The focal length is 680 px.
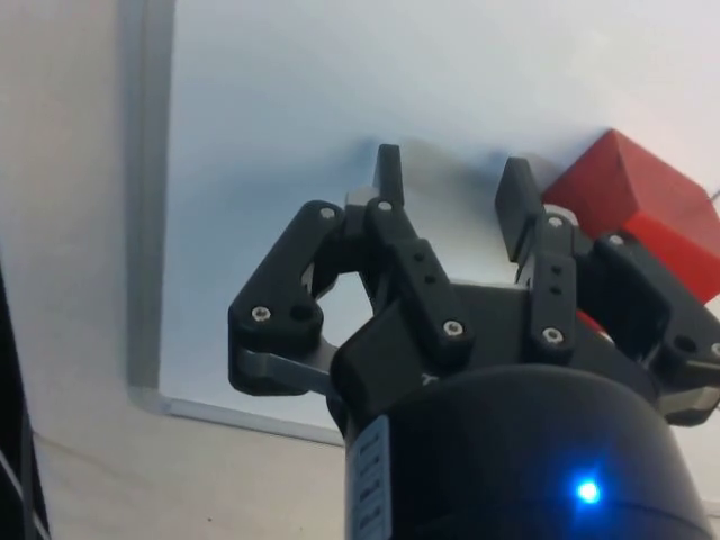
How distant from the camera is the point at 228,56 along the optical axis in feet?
0.815

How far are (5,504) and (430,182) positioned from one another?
0.649 metres

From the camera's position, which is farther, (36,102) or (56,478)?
(56,478)

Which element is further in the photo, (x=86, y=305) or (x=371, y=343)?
(x=86, y=305)

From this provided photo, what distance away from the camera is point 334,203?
28.9 centimetres

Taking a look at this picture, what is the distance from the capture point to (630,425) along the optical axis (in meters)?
0.115

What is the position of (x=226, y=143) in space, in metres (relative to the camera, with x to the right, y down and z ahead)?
(-0.054, -0.055, 0.274)

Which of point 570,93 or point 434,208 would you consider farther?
point 434,208

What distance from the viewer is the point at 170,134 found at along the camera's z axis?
274mm

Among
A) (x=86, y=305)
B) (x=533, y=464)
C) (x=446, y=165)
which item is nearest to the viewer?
(x=533, y=464)

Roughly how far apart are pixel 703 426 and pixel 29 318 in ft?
1.215

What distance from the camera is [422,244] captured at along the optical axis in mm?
168

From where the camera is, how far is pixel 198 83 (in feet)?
0.843

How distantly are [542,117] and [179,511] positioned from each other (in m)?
0.404

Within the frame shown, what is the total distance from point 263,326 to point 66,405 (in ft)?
1.052

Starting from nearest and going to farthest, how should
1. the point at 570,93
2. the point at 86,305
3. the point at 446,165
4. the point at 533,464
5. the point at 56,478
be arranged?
the point at 533,464 → the point at 570,93 → the point at 446,165 → the point at 86,305 → the point at 56,478

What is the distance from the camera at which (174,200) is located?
11.69 inches

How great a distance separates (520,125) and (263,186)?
10.6 cm

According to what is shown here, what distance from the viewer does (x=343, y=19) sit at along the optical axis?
0.773ft

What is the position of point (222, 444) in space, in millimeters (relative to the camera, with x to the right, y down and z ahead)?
(-90, 105, 444)

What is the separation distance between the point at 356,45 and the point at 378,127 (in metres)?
0.033

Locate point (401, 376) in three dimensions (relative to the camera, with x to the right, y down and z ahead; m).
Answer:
(0.008, 0.019, 0.138)

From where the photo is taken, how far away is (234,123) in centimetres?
26.7
